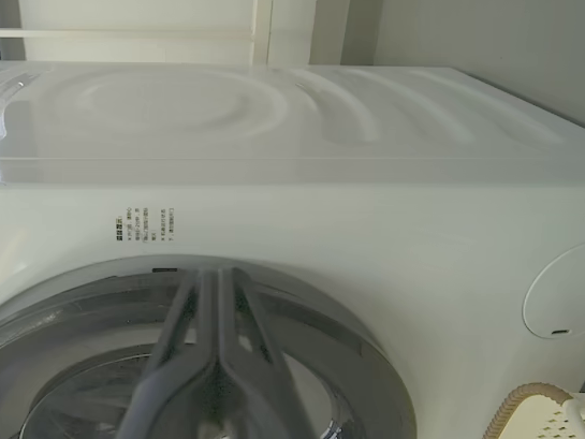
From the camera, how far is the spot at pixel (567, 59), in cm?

About 61.4 centimetres.

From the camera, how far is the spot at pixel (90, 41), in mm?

About 1045 millimetres.

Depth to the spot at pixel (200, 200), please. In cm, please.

About 36.0 centimetres.

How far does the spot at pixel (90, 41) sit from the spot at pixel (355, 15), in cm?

About 54.4 centimetres.

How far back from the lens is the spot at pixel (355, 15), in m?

About 1.051 metres.

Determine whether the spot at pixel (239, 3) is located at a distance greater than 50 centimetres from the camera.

Yes.

